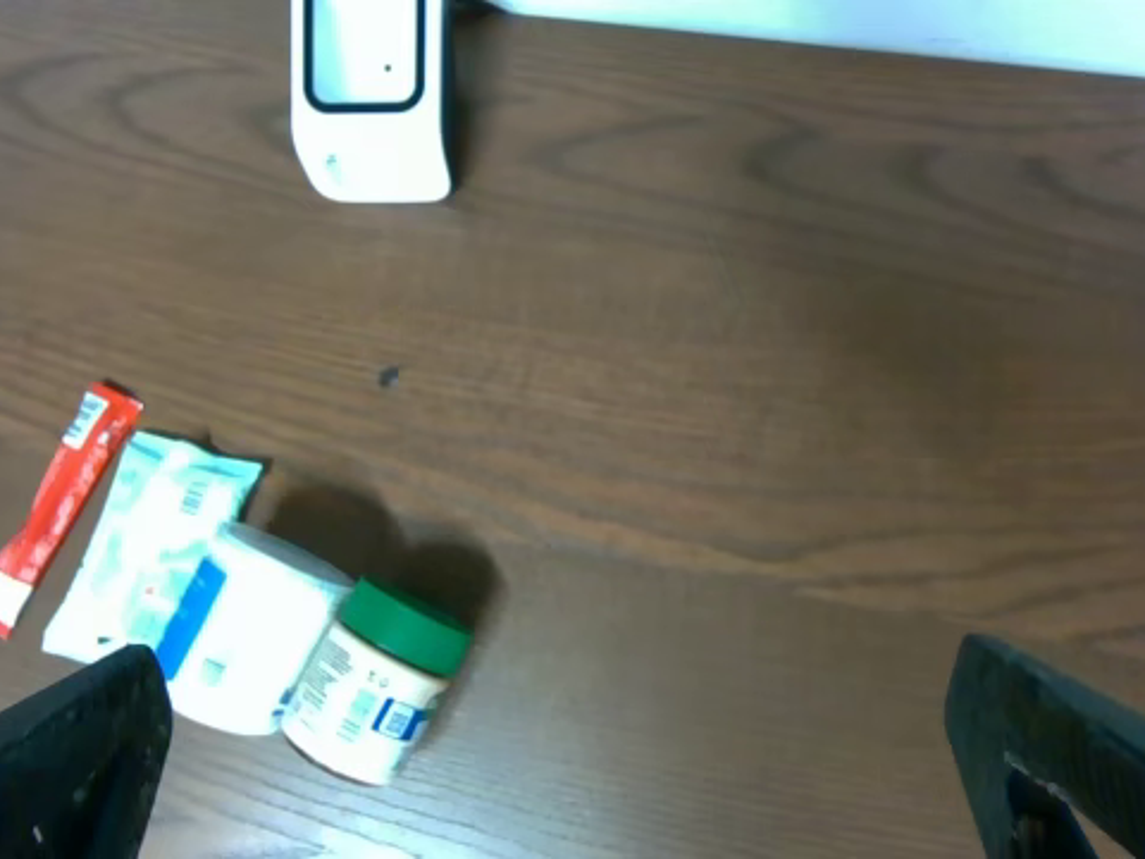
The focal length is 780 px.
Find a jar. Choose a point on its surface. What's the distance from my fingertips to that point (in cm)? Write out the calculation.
Where the fingertips would meet: pixel (542, 710), depth ≈ 9.5 cm
Jar: pixel (373, 693), depth ≈ 36.5 cm
Ahead = object depth − fingertip depth = 36.5 − 9.5 = 27.0 cm
Right of the fingertips ≈ -8.0 cm
Down from the fingertips ≈ 9.1 cm
Distance = √(ahead² + right² + down²) = √(27.0² + (-8.0)² + 9.1²) = 29.6 cm
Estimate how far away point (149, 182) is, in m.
0.521
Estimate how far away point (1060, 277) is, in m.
0.449
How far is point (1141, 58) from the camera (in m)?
0.464
